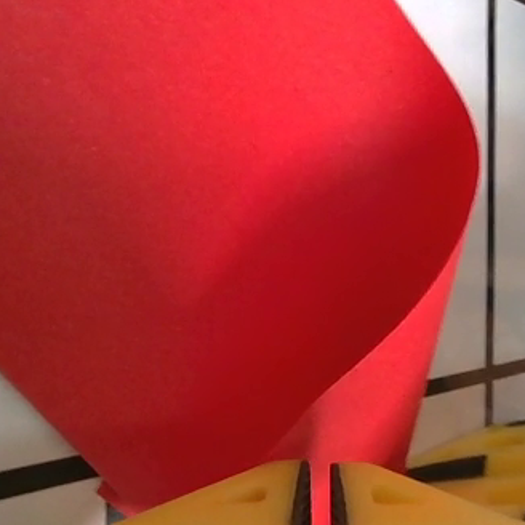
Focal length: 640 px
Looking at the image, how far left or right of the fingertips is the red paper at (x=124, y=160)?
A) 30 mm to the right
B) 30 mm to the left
B)
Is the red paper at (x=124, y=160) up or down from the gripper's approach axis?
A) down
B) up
B)
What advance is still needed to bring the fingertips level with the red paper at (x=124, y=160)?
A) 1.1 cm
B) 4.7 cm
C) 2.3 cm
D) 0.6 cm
C)
